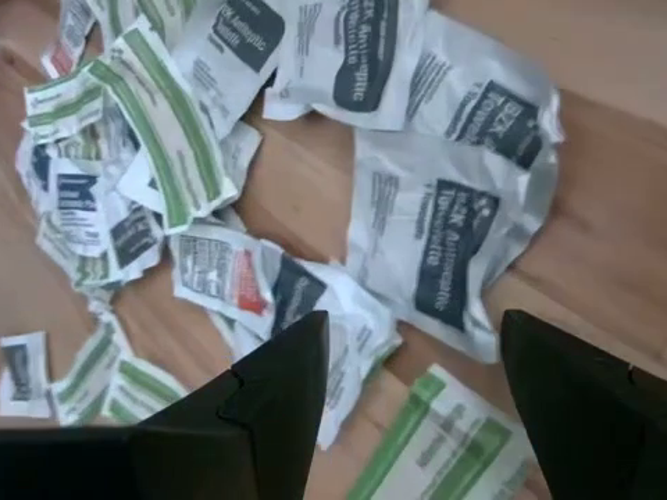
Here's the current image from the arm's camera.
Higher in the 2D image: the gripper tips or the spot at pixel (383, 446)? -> the gripper tips
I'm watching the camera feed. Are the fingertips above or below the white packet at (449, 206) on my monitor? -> below
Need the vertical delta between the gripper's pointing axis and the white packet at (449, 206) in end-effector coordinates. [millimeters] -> up: 25
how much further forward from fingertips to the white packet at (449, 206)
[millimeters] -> 17
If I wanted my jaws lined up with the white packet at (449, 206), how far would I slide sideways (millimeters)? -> right: 7
